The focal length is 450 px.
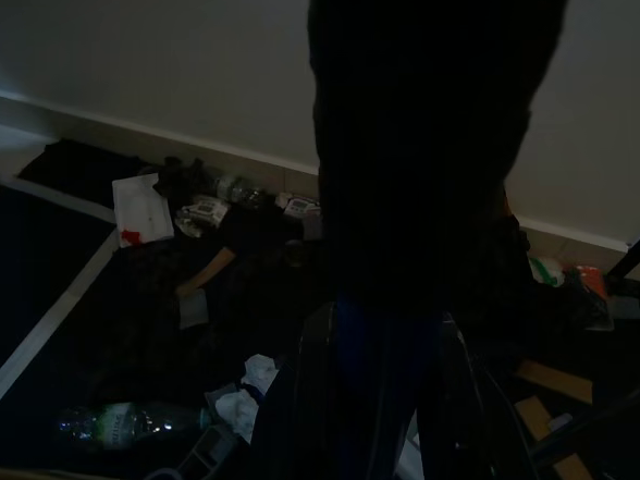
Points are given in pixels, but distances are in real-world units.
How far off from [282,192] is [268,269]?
0.193 metres

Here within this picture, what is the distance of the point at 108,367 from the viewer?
2.214 ft

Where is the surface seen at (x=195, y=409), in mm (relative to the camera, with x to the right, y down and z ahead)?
(-179, 245, 646)

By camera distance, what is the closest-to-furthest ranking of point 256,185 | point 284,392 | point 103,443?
point 284,392, point 103,443, point 256,185

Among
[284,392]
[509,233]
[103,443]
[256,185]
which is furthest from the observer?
[256,185]

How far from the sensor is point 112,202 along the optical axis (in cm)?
91.8

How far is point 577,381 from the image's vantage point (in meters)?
0.713

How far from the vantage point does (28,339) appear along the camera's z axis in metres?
0.739

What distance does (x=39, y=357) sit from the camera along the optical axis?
2.360ft

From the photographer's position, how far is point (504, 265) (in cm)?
71.9

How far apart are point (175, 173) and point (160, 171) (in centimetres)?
4.9

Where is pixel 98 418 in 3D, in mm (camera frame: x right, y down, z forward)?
(-302, 244, 616)

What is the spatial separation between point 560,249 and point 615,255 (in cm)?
9.5

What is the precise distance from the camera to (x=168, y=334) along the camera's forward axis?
729 millimetres

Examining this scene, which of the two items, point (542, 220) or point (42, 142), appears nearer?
point (542, 220)

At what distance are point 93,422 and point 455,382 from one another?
673mm

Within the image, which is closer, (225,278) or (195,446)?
(195,446)

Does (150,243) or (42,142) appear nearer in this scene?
(150,243)

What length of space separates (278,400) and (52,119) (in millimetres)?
1132

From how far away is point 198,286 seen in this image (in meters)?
0.796

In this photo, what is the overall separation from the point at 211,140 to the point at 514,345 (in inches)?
26.87

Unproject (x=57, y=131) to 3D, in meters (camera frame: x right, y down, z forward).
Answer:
(-0.599, -0.248, 1.019)

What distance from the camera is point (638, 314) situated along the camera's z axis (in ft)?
2.563
